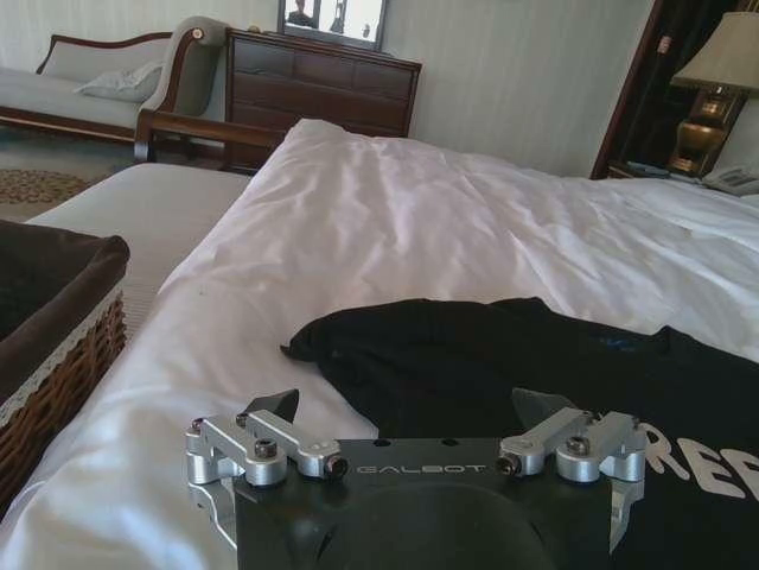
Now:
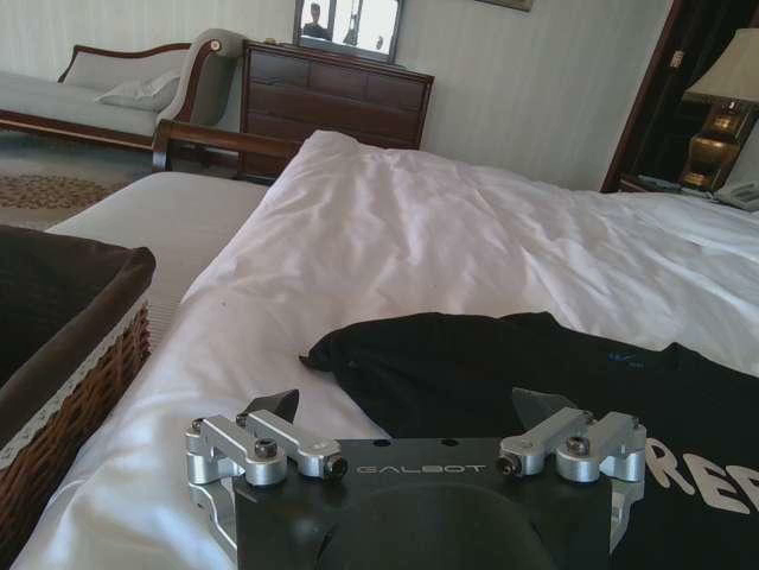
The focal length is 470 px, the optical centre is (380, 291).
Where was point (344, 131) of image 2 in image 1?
[330, 119]
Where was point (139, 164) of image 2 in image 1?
[121, 156]
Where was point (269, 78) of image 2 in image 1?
[254, 68]
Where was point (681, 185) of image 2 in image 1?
[669, 171]
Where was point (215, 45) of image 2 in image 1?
[197, 34]
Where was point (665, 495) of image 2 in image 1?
[659, 481]
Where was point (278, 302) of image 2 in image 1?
[258, 290]
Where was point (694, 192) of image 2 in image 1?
[682, 178]
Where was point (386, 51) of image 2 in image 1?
[372, 39]
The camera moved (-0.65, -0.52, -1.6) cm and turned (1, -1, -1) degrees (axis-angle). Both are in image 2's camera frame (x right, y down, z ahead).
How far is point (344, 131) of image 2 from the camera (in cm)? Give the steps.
Match in image 1: (330, 119)
Lens distortion: small
Corrected for the turn = (330, 119) rotated by (-1, 1, 1) degrees = (341, 128)
Disparity in x = 341 − 344 = -3 px, too small to triangulate
Estimated depth ≈ 292.3 cm
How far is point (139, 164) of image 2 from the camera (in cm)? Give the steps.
Match in image 1: (121, 156)
Lens distortion: small
Corrected for the turn = (121, 156) rotated by (-1, 1, 1) degrees = (135, 162)
Disparity in x = 135 − 139 = -4 px, too small to triangulate
Estimated depth ≈ 296.9 cm
